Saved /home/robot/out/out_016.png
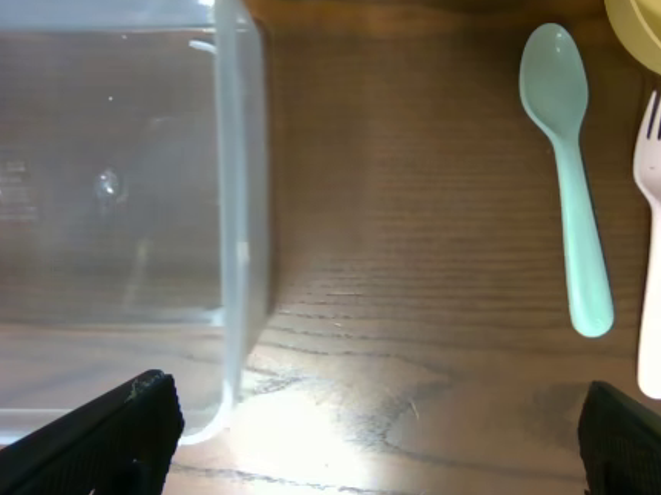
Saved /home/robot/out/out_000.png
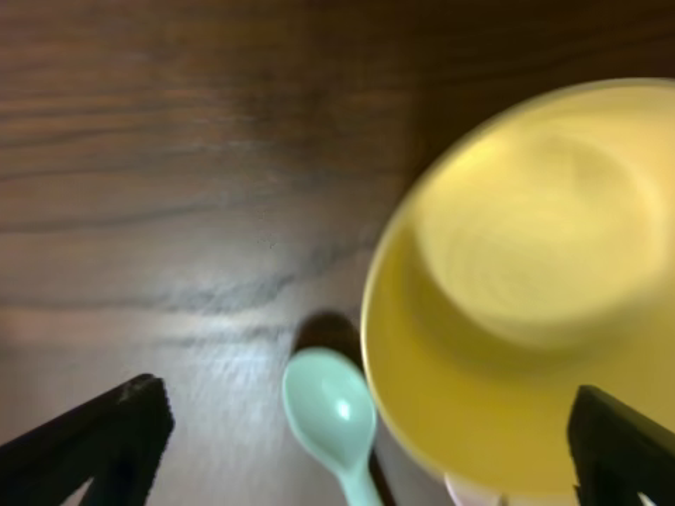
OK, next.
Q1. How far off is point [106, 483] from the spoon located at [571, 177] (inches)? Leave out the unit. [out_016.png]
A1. 9.4

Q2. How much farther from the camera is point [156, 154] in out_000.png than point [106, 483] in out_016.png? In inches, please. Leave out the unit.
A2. 2.5

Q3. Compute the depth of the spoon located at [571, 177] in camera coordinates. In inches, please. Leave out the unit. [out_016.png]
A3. 9.6

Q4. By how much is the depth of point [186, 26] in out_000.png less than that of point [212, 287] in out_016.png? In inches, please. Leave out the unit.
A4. 5.6

